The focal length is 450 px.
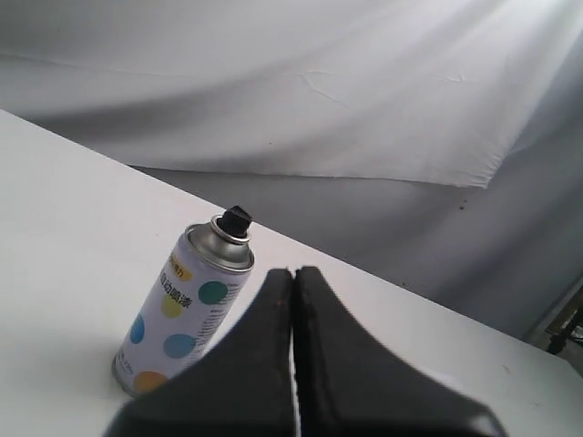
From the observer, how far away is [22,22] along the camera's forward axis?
78.6 centimetres

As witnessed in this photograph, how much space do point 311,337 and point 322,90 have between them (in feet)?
2.845

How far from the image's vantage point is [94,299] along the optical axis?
41.1cm

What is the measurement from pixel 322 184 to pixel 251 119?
0.221 m

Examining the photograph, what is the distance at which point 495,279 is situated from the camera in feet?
3.915

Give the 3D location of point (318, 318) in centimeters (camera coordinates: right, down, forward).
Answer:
(0.6, 2.4, 8.8)

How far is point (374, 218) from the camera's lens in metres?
1.073

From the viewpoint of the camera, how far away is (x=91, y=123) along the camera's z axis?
88.1cm

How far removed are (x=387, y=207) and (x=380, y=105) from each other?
0.820 ft

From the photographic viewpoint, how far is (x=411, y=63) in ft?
2.992

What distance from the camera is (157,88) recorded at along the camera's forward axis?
865mm

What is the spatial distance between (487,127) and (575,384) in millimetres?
525

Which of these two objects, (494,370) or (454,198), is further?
(454,198)

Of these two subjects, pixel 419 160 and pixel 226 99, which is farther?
pixel 419 160

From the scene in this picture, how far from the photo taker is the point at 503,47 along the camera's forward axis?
3.012 feet

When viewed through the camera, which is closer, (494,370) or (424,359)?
(424,359)

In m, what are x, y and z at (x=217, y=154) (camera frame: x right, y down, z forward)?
(-0.152, -0.092, 0.938)

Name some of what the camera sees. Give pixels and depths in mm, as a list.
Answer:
- spray can (182,313): 320 mm
